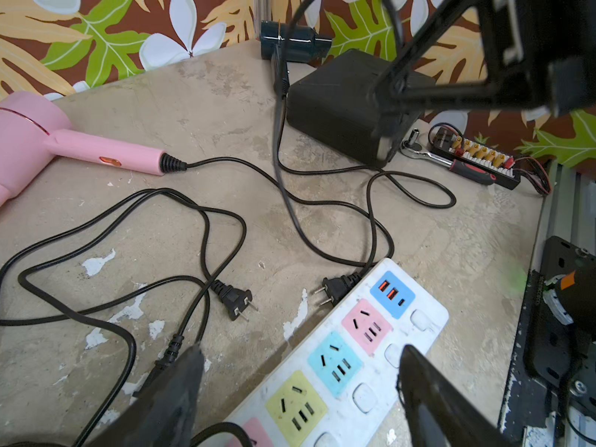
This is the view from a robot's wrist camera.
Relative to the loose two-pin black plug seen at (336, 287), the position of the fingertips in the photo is lower.
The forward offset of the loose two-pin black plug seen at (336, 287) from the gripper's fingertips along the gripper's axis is 0.14 m.
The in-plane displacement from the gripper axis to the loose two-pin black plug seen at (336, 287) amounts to 0.03 m right and 0.09 m down.
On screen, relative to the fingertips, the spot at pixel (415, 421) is lower.
